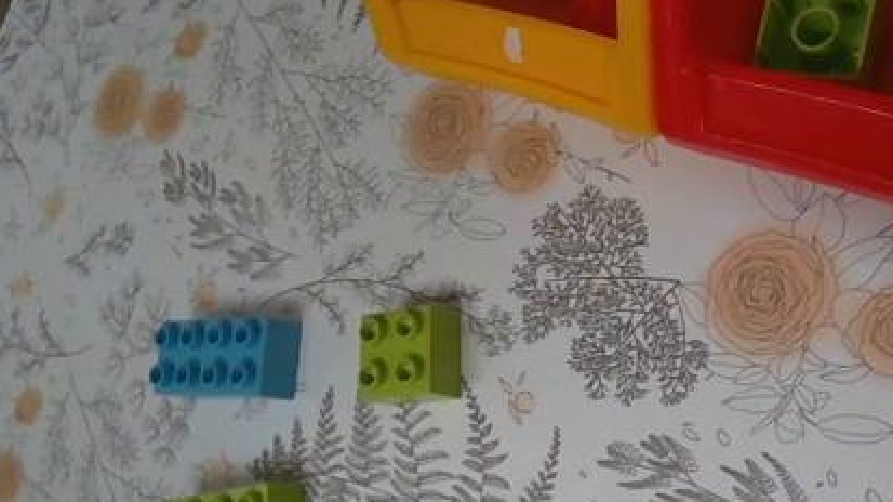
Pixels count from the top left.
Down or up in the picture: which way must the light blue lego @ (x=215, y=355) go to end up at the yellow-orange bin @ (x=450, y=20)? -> Up
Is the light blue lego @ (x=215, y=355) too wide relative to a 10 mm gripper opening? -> Yes
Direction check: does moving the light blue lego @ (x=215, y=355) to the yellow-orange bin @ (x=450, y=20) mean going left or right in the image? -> Right
